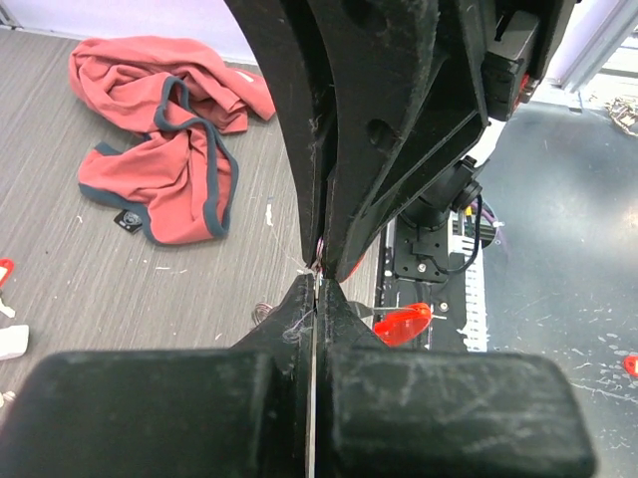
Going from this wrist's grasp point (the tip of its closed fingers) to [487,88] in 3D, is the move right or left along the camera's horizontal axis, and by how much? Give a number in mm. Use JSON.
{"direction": "right", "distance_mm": 48}

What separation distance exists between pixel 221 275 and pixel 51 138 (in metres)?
0.34

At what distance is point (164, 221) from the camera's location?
49.0 centimetres

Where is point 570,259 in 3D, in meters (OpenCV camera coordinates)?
(0.335, 0.025, 0.515)

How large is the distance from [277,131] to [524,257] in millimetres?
389

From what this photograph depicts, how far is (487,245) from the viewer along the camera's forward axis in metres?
0.52

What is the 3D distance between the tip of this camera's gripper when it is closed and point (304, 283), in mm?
13

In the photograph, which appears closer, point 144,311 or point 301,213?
point 301,213

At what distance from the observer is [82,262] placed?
0.48 meters

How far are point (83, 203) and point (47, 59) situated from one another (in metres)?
0.30

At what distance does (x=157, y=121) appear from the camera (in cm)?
49.0

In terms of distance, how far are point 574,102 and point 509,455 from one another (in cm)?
78.2

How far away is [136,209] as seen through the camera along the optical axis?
1.663ft

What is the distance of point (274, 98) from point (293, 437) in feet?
0.27

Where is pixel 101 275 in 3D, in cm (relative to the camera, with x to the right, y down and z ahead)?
(-26.6, 4.2, 47.4)

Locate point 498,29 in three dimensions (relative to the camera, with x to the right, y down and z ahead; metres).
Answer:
(0.042, -0.049, 0.090)

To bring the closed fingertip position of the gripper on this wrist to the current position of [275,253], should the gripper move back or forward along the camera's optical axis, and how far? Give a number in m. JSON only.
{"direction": "forward", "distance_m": 0.349}

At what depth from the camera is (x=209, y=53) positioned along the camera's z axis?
555 millimetres

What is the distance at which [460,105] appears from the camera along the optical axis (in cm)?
11.4

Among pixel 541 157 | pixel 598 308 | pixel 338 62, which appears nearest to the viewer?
pixel 338 62

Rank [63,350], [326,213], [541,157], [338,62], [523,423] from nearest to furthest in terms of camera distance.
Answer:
[523,423]
[338,62]
[326,213]
[63,350]
[541,157]

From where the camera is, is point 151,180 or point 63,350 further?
point 151,180

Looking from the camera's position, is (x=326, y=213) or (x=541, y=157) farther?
(x=541, y=157)

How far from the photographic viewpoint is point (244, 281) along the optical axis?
1.575ft

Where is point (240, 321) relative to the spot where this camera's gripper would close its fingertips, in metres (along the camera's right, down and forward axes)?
(-0.090, 0.078, 0.309)

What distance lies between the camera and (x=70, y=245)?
0.49 meters

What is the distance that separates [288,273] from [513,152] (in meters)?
0.39
